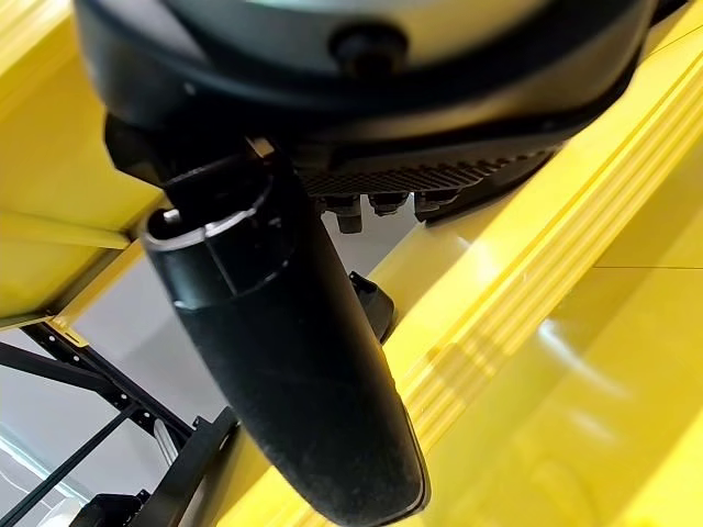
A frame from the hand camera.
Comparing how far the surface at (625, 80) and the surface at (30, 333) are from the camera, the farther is the surface at (30, 333).
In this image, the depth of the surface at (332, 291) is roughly 67 millimetres.
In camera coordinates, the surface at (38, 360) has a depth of 526 millimetres.
